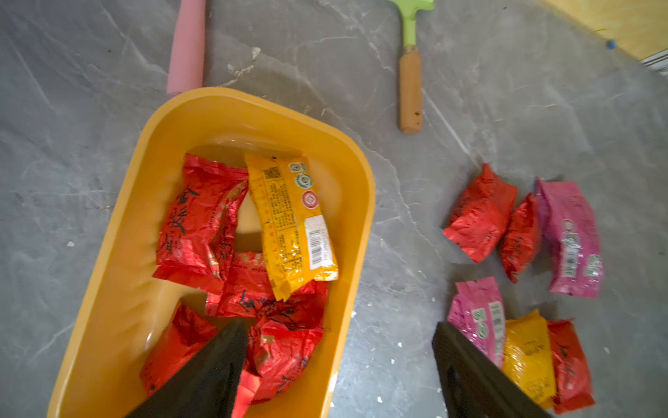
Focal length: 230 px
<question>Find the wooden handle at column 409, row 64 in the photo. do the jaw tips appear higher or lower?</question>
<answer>Lower</answer>
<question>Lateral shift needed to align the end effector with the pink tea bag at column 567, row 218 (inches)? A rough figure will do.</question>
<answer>11 in to the right</answer>
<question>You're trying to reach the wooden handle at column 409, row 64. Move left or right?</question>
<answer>Right</answer>
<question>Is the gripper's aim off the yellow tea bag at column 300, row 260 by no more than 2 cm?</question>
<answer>No</answer>
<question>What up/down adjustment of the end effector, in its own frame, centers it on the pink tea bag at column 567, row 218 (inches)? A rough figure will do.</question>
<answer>2 in down</answer>
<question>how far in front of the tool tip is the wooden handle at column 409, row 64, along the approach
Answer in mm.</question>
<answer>226 mm</answer>
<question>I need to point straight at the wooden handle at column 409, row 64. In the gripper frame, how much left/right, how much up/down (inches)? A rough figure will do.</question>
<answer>3 in to the right, 4 in up</answer>
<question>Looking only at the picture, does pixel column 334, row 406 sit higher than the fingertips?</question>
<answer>No</answer>
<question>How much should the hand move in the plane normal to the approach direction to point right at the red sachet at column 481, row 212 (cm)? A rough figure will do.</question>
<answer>16 cm to the right, 4 cm down</answer>
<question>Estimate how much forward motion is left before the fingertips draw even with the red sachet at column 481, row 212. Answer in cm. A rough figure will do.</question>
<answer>16 cm</answer>
